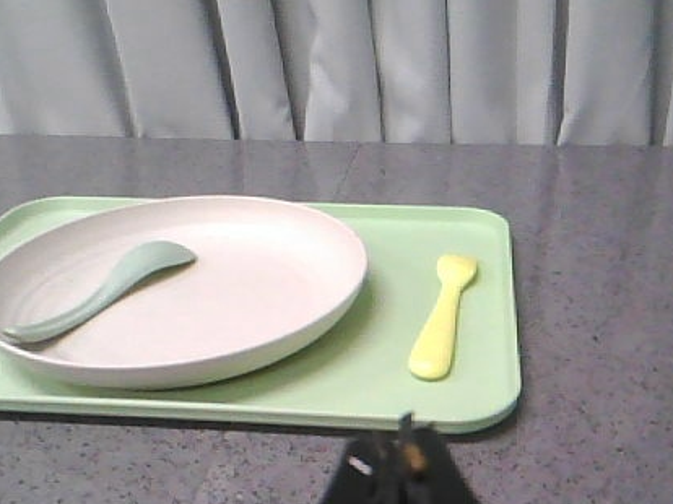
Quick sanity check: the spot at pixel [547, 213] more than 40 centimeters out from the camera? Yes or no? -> Yes.
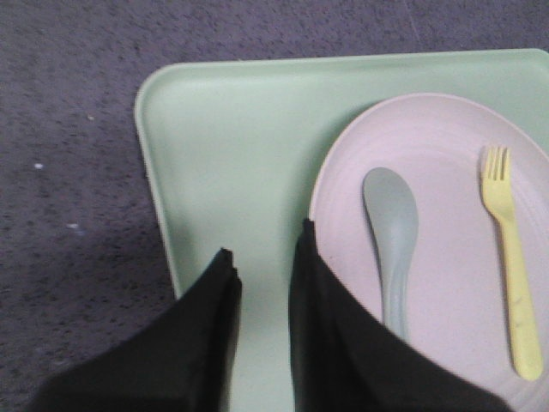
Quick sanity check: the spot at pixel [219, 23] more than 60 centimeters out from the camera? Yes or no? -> No.
